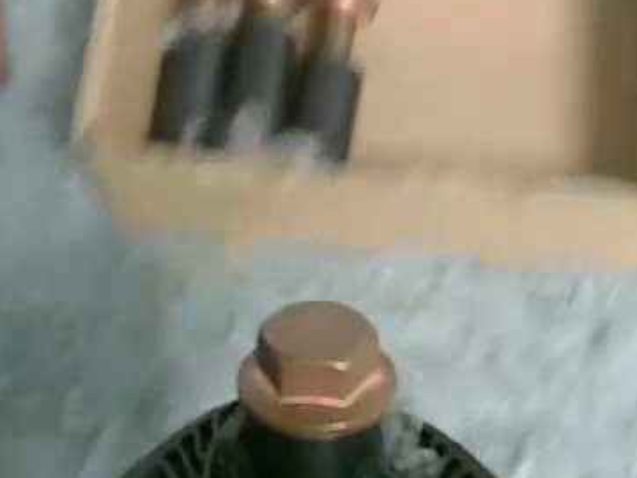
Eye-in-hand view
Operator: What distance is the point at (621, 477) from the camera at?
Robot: 200 millimetres
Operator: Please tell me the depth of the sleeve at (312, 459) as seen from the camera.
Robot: 99 millimetres
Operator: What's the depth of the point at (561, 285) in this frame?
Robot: 220 millimetres
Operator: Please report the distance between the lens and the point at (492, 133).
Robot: 237 millimetres
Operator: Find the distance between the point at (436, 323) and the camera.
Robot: 215 millimetres
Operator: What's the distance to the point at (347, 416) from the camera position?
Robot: 98 millimetres
